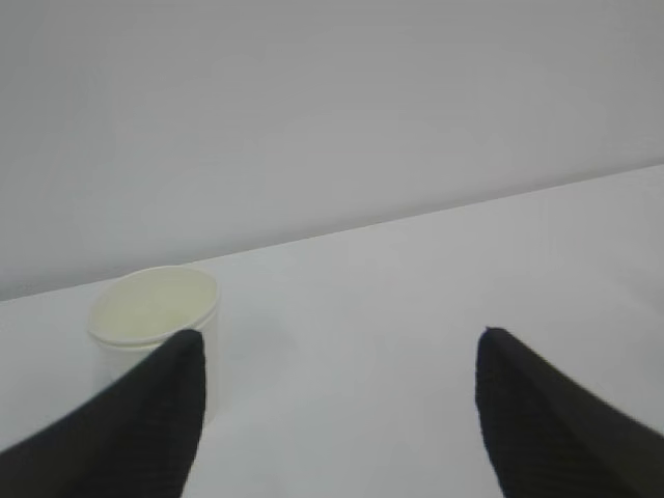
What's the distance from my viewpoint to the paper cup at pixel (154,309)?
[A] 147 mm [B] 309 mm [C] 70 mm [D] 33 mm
B
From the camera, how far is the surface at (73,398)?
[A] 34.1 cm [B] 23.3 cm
A
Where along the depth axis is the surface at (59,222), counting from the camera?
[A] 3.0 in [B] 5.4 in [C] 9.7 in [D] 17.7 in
D
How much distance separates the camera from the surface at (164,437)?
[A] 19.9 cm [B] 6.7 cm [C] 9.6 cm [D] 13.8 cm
C
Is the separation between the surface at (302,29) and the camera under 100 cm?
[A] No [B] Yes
B
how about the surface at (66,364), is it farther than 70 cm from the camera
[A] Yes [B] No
B
